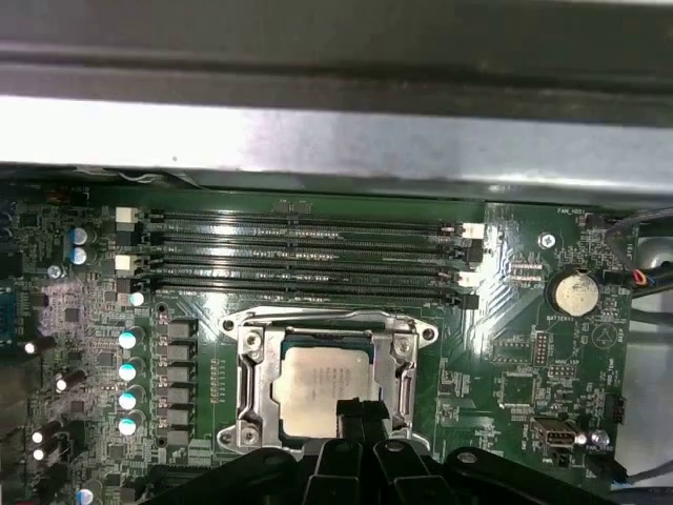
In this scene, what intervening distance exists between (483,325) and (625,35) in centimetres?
17.2

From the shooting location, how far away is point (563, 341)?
0.201m

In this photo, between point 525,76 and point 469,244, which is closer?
point 525,76

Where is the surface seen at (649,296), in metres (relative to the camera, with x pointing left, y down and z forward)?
(-0.164, 0.020, 0.216)

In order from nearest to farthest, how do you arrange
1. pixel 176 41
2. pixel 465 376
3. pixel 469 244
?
pixel 176 41
pixel 469 244
pixel 465 376

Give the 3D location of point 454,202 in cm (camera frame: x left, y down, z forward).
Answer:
(-5.5, -2.6, 19.3)

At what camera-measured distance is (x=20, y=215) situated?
0.196 meters

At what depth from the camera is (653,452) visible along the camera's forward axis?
220 mm

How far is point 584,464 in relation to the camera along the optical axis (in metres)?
0.206

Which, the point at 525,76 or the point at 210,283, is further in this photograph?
the point at 210,283

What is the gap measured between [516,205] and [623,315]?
0.248ft

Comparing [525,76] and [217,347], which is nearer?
[525,76]

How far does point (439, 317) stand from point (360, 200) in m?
0.067

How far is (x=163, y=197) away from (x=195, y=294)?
0.048 m

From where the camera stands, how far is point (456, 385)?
0.665ft

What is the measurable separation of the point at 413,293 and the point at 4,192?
0.657 ft

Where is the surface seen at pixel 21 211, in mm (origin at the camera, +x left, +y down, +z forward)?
(150, -22, 196)

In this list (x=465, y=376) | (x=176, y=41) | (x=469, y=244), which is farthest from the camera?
(x=465, y=376)

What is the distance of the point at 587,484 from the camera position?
0.207 m

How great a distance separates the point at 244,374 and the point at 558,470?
164 mm

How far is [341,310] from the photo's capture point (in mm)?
197

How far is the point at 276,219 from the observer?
194mm

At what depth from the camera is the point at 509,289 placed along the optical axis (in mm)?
199
